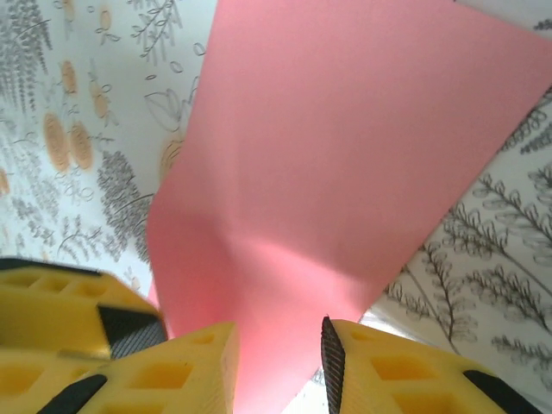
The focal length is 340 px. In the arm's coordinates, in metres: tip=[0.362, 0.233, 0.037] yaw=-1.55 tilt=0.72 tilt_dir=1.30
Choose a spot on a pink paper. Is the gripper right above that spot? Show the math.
Pink paper: at (349, 116)
Going straight down, the gripper lands at: (327, 301)
Offset right in the image ≈ 0.006 m
Offset up in the image ≈ 0.058 m
Image right, in the arm's axes = (cos(yaw), sin(yaw)) = (cos(-1.55), sin(-1.55)) = (0.021, -1.000)
Image up, in the arm's axes = (-sin(yaw), cos(yaw)) = (1.000, 0.021)
Move = offset right × image right + offset up × image up = 0.006 × (0.021, -1.000) + 0.058 × (1.000, 0.021) = (0.058, -0.005) m
New position = tip + move = (0.362, 0.233) + (0.058, -0.005) = (0.420, 0.228) m
Distance to move = √(0.058² + (-0.005)²) = 0.058 m
Lined up (within 0.02 m)? 0.058 ≥ 0.02, so no
